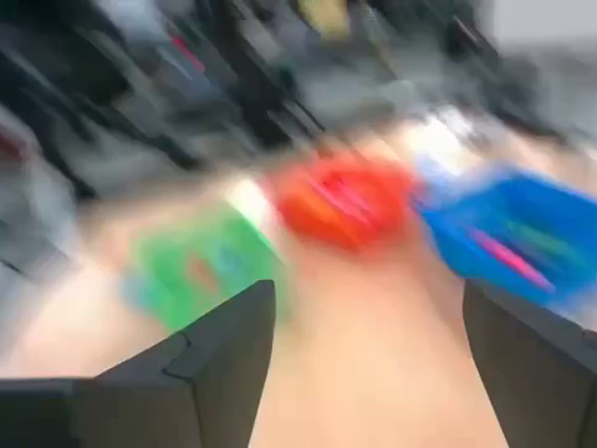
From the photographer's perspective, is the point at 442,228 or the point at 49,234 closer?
the point at 442,228

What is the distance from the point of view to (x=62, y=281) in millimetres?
597

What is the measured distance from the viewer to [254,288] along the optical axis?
0.098 meters

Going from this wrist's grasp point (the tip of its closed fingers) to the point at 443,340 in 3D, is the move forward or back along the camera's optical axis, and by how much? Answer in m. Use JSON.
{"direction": "forward", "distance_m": 0.198}

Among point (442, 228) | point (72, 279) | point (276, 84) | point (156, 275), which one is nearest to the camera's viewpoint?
point (442, 228)

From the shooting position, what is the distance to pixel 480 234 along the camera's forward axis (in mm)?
375

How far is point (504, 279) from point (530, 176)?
144 millimetres

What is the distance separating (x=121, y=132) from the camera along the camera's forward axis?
2.396ft

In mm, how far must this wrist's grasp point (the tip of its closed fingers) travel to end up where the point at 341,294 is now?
290

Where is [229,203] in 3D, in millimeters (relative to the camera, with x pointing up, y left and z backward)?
(34, 113, -683)

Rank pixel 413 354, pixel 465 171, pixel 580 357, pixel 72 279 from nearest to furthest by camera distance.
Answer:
pixel 580 357 < pixel 413 354 < pixel 465 171 < pixel 72 279

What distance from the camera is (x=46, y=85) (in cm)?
67.9

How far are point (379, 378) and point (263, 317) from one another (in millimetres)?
234

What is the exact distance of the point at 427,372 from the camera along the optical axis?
0.937 feet

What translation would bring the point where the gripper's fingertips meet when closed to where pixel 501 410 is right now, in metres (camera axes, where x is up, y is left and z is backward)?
(-0.021, -0.024, 0.025)

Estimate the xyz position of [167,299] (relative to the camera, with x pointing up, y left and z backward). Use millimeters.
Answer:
(-74, 127, -407)

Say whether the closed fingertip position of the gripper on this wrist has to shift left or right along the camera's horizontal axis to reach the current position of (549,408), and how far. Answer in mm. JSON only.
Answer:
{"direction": "right", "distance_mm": 24}

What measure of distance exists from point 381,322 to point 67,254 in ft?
1.821

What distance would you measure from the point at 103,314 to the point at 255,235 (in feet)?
0.708

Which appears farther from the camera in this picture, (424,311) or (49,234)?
(49,234)

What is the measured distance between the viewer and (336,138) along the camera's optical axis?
0.810m

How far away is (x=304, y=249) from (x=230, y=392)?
1.357ft

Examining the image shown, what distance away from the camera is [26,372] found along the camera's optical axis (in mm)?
430

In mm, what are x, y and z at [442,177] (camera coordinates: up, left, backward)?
(65, -200, -545)

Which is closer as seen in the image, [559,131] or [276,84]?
[559,131]

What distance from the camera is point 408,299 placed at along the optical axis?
1.174ft

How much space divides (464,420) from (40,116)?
74.6cm
